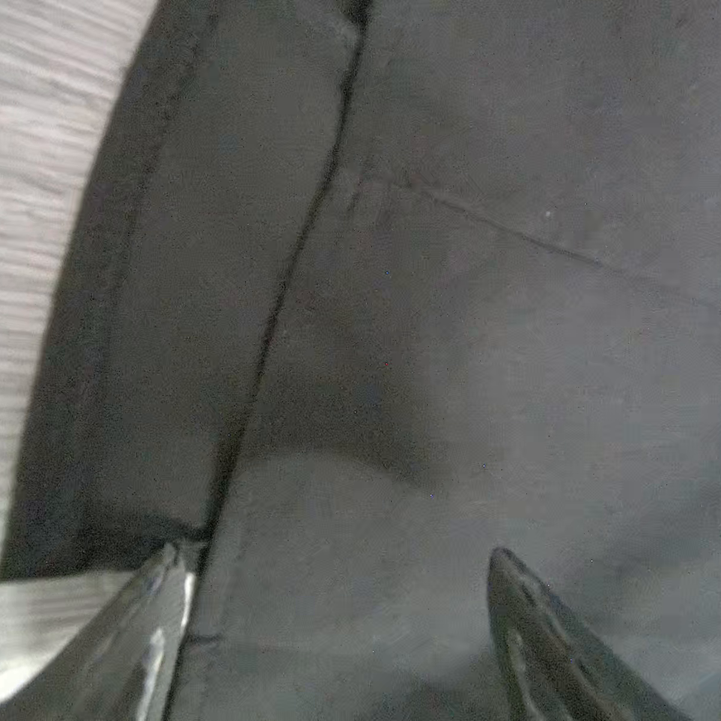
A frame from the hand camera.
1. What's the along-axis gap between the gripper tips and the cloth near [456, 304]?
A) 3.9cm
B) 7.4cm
A
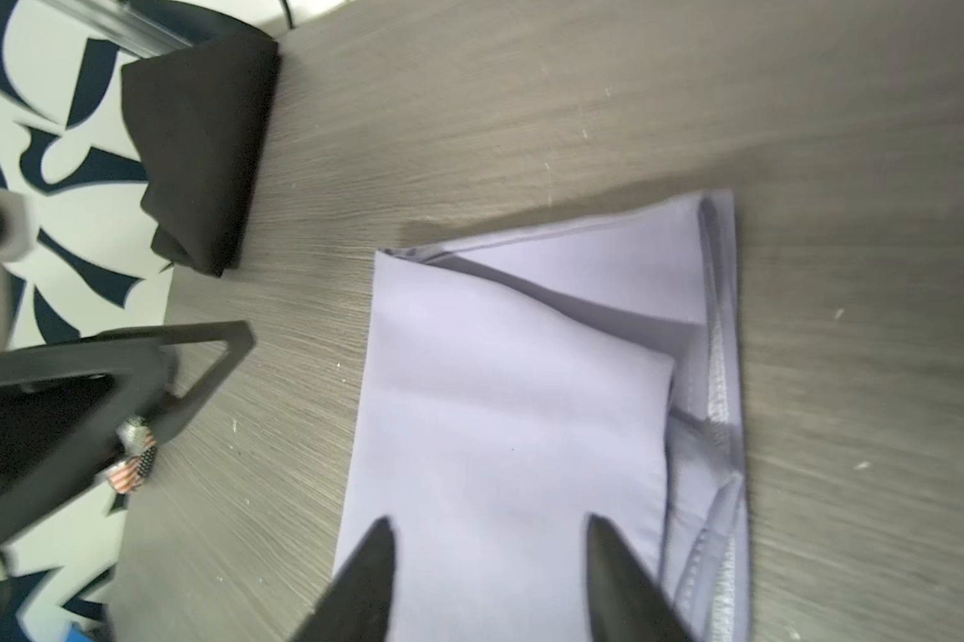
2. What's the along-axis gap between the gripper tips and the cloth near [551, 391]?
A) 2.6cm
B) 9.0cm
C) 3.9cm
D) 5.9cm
B
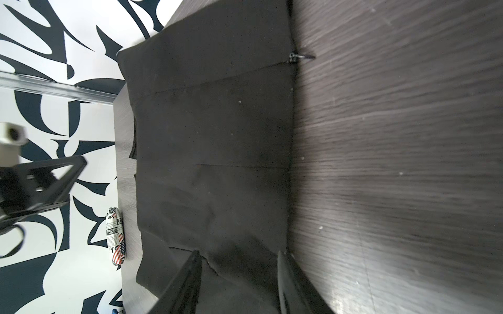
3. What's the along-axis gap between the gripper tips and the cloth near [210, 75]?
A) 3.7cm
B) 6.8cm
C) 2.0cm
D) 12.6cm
D
